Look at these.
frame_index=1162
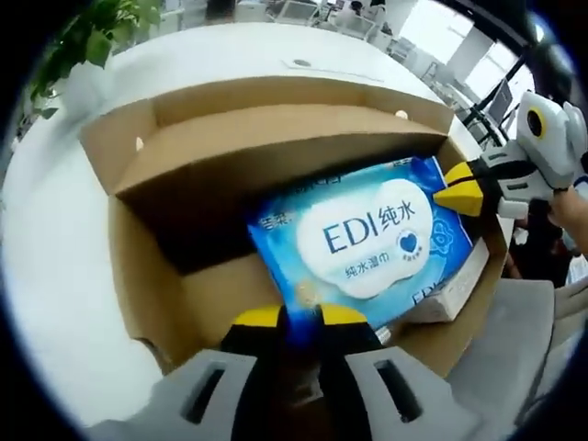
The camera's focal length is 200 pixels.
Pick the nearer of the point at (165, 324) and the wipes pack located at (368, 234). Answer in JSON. {"value": "point at (165, 324)"}
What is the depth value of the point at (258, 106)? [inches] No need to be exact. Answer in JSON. {"value_in": 8}
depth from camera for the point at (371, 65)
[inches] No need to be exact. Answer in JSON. {"value_in": 18}
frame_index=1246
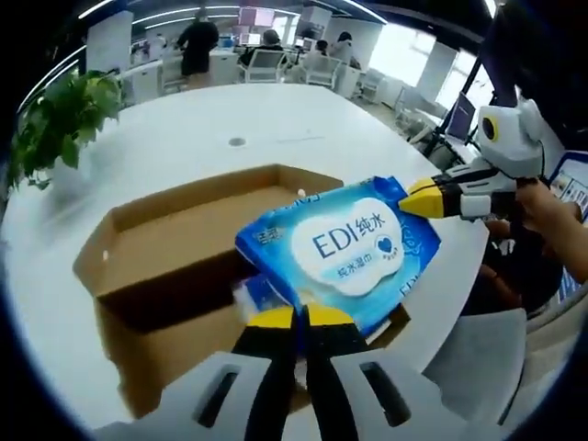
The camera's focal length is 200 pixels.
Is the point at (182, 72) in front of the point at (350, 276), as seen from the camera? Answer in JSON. {"value": false}
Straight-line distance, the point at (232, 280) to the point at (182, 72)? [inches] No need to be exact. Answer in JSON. {"value_in": 111}
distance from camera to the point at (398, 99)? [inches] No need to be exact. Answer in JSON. {"value_in": 145}
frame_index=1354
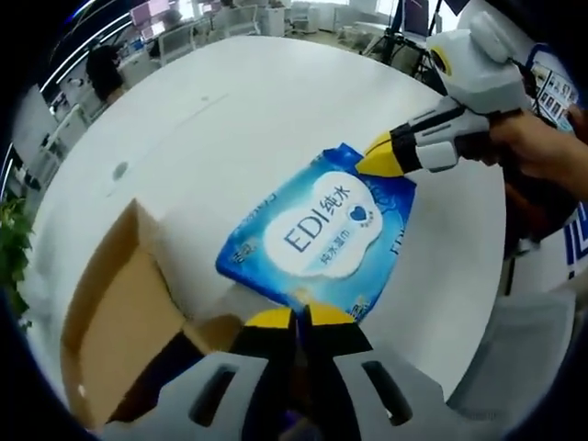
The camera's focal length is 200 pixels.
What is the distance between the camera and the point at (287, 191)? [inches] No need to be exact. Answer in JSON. {"value_in": 7}
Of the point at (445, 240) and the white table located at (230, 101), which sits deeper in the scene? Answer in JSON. {"value": "white table located at (230, 101)"}
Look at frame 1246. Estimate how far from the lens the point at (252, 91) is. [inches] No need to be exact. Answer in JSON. {"value_in": 28}
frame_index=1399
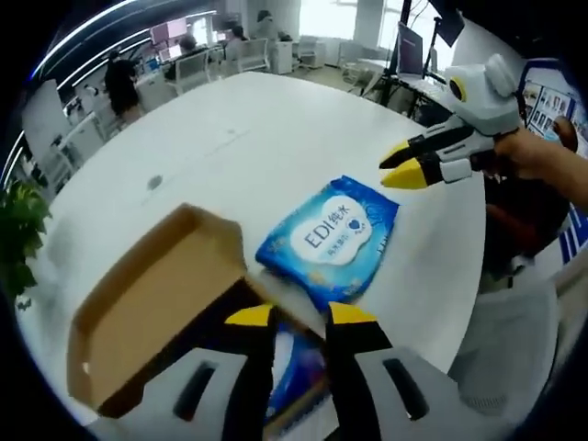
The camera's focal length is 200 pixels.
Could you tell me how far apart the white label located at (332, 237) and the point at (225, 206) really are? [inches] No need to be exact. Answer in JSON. {"value_in": 7}
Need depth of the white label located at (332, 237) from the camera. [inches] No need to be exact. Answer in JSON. {"value_in": 9}
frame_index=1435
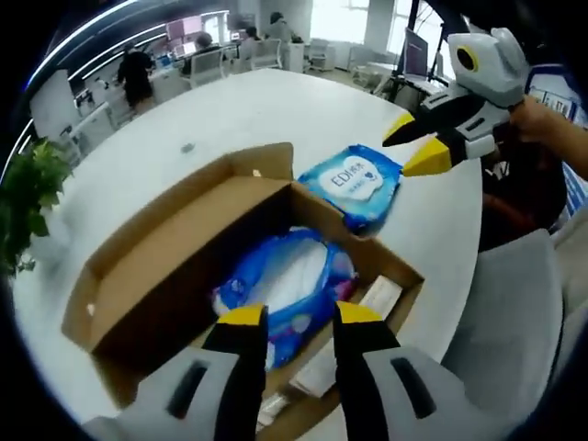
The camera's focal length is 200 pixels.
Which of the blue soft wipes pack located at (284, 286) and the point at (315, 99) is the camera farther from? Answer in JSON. {"value": "point at (315, 99)"}
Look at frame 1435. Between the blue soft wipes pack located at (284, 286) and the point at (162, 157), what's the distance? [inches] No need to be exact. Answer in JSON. {"value_in": 16}
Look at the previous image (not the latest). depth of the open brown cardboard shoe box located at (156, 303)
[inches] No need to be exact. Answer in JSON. {"value_in": 7}
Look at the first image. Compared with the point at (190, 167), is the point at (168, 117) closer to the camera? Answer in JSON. {"value": false}
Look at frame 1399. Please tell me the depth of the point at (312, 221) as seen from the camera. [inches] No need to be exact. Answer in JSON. {"value_in": 9}
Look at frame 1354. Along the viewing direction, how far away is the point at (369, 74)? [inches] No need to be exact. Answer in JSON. {"value_in": 14}
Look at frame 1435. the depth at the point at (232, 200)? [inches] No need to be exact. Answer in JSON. {"value_in": 8}
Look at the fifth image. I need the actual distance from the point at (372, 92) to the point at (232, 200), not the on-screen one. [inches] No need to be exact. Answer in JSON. {"value_in": 99}
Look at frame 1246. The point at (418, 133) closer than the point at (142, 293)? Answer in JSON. {"value": false}
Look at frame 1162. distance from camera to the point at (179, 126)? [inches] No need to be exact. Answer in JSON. {"value_in": 6}
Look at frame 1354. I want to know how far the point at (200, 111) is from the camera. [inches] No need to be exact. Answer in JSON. {"value_in": 11}
